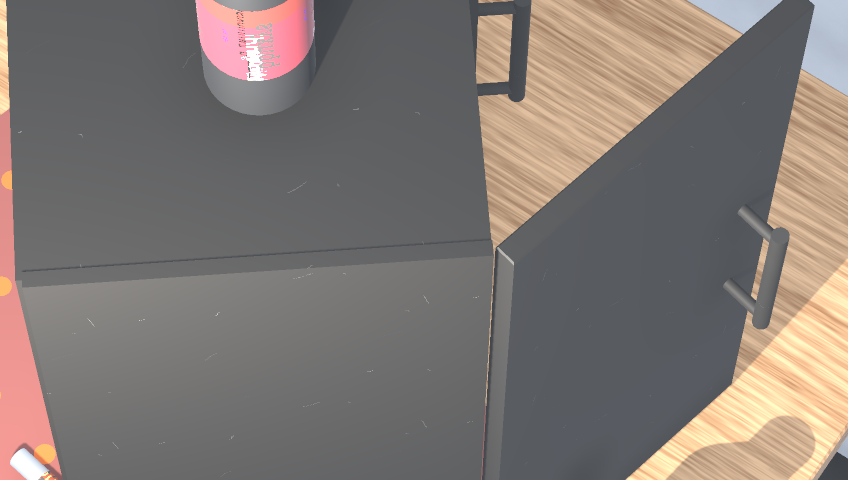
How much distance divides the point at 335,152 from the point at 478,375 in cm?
18.8

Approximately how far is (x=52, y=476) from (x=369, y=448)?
0.347 m

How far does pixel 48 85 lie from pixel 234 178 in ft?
0.372

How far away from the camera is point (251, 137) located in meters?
1.886

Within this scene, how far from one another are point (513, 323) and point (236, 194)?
0.172 metres

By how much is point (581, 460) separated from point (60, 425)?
38.2cm

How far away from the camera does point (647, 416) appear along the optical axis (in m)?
2.297

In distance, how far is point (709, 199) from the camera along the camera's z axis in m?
2.041

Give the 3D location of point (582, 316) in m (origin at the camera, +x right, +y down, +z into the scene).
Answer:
(0.089, 0.043, 2.020)

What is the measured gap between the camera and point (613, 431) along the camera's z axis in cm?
226.0

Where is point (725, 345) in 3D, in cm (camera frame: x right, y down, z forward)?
(19.5, 6.8, 231.6)

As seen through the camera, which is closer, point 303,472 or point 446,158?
point 446,158

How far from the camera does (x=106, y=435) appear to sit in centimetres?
204.2

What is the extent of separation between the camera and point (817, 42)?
2546 mm

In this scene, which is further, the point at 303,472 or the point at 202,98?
the point at 303,472

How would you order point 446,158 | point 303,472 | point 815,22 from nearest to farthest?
1. point 446,158
2. point 303,472
3. point 815,22

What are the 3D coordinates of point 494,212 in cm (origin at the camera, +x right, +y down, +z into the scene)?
(4.8, -1.9, 246.2)

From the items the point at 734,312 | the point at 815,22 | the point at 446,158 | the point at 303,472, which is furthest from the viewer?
the point at 815,22

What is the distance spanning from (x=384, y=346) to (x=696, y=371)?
1.327ft

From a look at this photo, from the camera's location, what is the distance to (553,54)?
251.3 cm

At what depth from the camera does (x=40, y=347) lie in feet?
6.301

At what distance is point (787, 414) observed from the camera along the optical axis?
2.401m

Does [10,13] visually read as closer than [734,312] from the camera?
Yes
